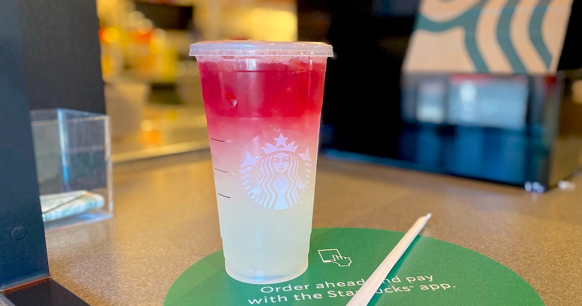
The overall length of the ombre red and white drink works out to 17.4 cm.
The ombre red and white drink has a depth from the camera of 47.1 cm.
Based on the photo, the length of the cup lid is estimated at 9.9 cm.
